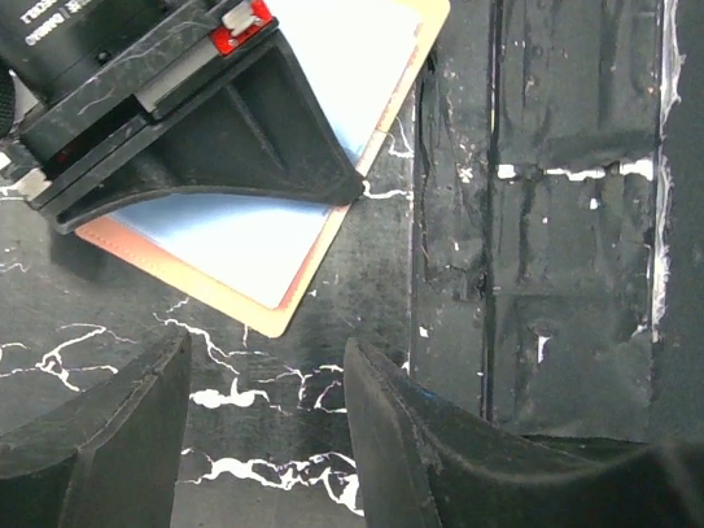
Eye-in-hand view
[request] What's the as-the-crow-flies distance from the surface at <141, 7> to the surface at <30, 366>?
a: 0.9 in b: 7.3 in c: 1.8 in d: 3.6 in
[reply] b
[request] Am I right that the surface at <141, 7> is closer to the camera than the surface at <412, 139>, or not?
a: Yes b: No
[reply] a
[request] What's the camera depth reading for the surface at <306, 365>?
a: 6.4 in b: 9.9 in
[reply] b
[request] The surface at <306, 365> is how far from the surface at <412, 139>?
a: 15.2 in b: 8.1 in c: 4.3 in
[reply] c
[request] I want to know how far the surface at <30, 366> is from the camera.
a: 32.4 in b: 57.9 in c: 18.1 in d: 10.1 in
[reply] d
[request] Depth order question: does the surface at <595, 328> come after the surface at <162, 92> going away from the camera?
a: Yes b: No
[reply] a
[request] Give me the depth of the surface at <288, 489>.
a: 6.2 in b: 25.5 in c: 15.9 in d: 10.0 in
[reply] d
